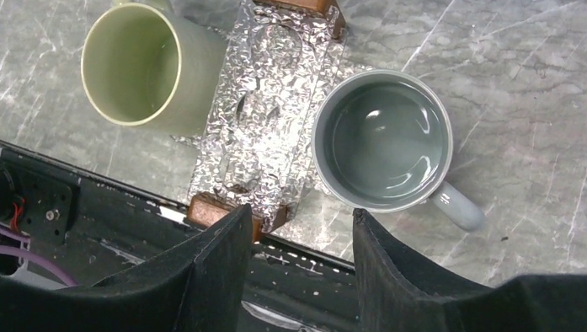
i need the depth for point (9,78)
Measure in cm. 43.6 cm
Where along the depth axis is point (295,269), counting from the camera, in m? 0.343 m
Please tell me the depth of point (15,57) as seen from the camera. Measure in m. 0.432 m
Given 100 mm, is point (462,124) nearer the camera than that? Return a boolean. False
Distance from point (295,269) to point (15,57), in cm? 39.7 cm
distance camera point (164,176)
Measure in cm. 38.1 cm
